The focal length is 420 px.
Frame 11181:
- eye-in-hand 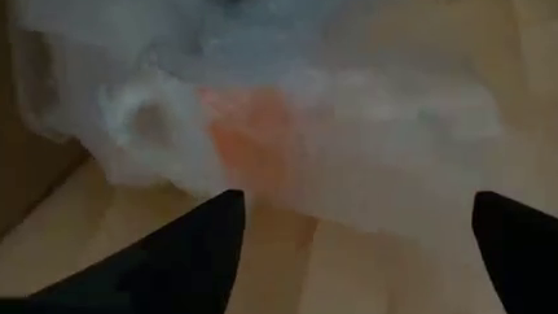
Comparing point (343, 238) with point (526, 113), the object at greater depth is point (526, 113).
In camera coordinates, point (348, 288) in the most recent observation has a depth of 21.9cm.
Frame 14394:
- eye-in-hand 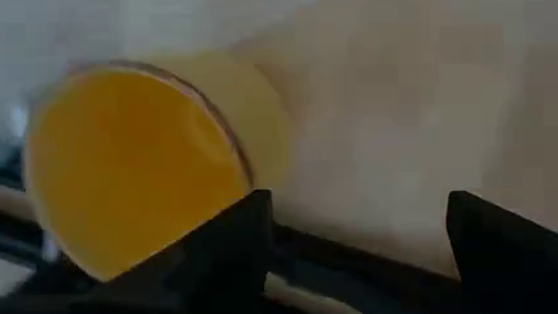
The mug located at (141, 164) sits 20.2cm from the camera.
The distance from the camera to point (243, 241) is 8.1cm.
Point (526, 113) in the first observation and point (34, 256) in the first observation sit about 32.6cm from each other.
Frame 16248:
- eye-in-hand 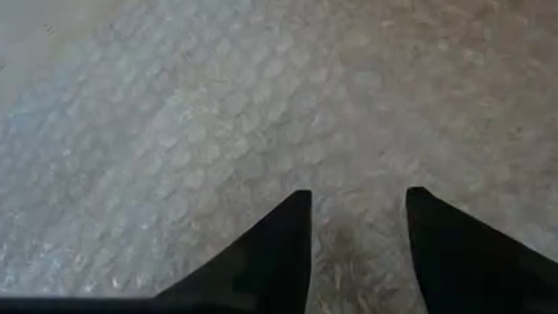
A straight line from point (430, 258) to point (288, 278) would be 3.4cm long.
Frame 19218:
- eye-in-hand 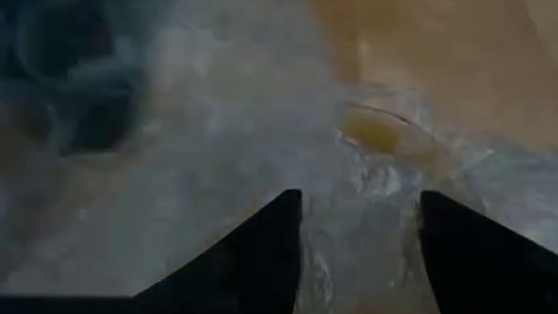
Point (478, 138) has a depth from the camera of 23.8cm.
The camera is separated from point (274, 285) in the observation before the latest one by 6.4cm.
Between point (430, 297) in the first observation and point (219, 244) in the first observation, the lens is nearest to point (219, 244) in the first observation.
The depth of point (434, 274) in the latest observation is 9.2cm.
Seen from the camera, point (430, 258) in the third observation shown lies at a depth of 8.7cm.
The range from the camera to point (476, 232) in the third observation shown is 7.6cm.
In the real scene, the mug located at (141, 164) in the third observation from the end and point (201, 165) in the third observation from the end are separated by 3.3cm, point to point.
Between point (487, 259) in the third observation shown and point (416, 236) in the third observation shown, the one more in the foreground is point (487, 259) in the third observation shown.
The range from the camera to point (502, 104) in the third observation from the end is 19.4cm.
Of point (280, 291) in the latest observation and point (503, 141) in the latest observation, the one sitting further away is point (503, 141) in the latest observation.
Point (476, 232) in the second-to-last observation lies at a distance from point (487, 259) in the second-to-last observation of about 1.1cm.
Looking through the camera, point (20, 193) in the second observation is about 29.4cm away.
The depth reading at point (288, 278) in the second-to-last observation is 7.2cm.
